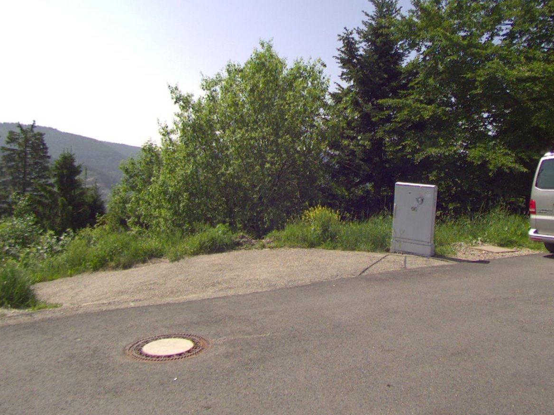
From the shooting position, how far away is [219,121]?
1540cm

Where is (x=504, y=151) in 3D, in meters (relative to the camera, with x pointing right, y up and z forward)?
(6.02, 1.43, 12.30)

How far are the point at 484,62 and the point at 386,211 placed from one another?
5.56 meters

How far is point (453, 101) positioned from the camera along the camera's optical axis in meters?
14.5

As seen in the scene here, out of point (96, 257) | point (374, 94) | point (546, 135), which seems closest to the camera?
point (96, 257)

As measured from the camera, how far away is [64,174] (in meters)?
32.1

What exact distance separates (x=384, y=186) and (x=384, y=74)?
5188 millimetres

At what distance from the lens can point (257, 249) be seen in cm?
960

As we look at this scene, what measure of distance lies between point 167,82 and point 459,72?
9425 mm

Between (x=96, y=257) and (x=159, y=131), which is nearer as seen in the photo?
(x=96, y=257)

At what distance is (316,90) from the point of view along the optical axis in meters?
13.4

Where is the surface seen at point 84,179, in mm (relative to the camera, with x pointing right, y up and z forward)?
(-14507, 2035, 35534)

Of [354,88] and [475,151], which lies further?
[354,88]

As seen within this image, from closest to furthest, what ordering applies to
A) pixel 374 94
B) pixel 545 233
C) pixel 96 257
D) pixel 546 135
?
pixel 545 233 → pixel 96 257 → pixel 546 135 → pixel 374 94

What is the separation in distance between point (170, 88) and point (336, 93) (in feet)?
19.8

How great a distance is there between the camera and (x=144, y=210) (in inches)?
650

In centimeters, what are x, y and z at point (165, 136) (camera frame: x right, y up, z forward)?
(-411, 253, 1726)

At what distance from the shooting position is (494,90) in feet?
42.2

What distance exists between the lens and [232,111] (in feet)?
43.1

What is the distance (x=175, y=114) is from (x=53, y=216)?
21.6m

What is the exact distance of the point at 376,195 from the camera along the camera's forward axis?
655 inches

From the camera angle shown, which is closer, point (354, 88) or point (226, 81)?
point (226, 81)

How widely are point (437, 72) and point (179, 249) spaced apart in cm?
1086
